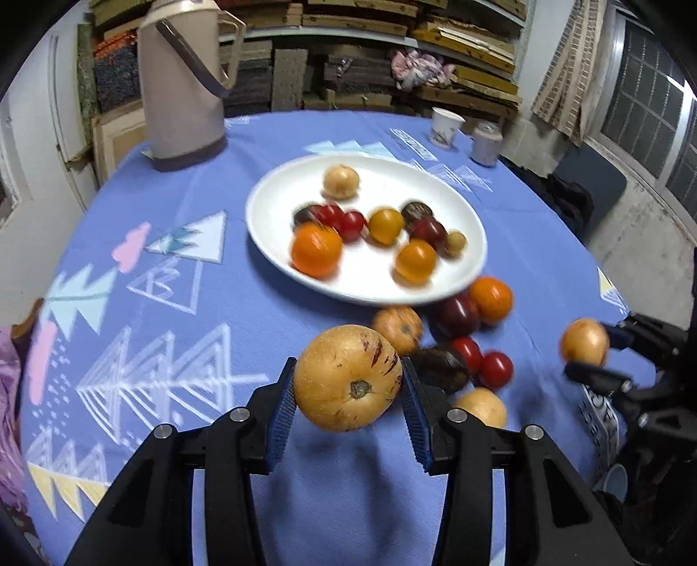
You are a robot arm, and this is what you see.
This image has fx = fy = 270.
(1) what depth is pixel (353, 125) at
Solution: 21.1 inches
(2) Does pixel (134, 194) appear deeper in the image than pixel (540, 175)? Return a boolean.
Solution: false
(3) Let me know the depth of pixel (194, 336).
Solution: 7.6 inches
(4) What's the straight distance from pixel (194, 336) over to pixel (353, 125)?
Solution: 22.4 inches
(5) how far away is pixel (540, 175) from pixel (377, 318)
Solution: 70.4 inches
(6) How far back from the lens is pixel (377, 318)?
Solution: 7.8 inches
(7) Range to pixel (441, 331)?
Solution: 8.2 inches
